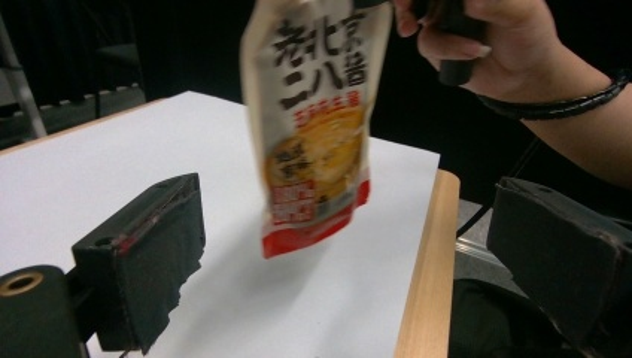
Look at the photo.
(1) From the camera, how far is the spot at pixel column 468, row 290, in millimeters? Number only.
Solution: 349
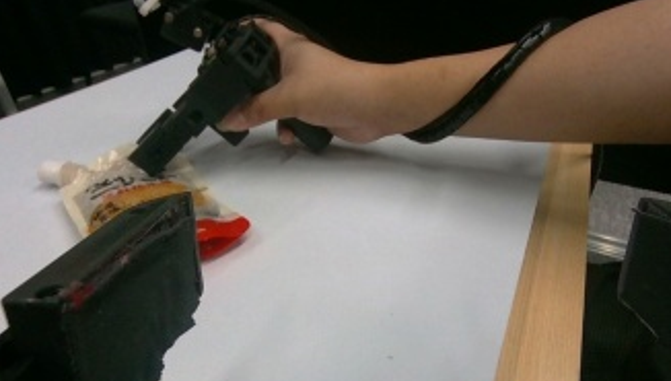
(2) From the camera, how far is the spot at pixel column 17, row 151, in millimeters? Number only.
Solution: 409
